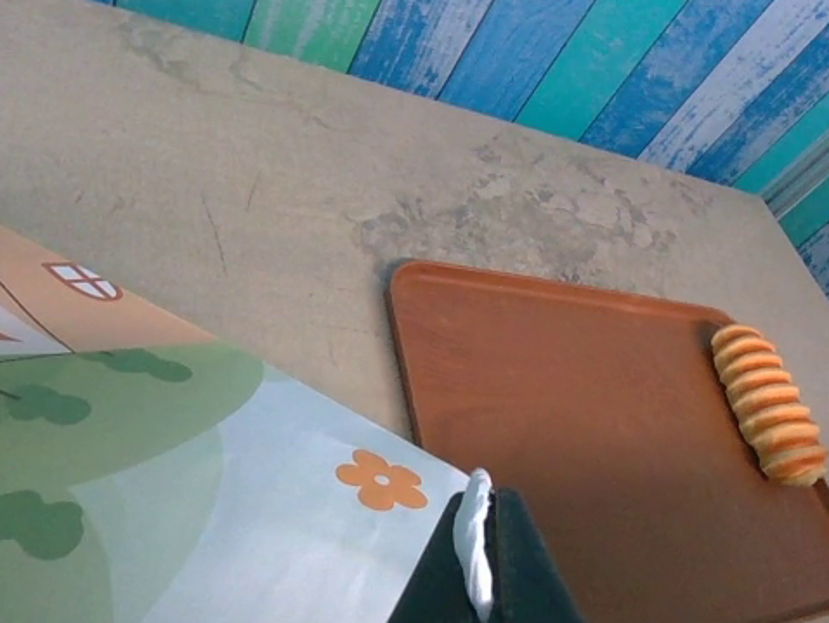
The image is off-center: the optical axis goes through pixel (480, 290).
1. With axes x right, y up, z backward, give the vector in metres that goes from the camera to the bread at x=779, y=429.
[0.237, -0.110, -0.533]
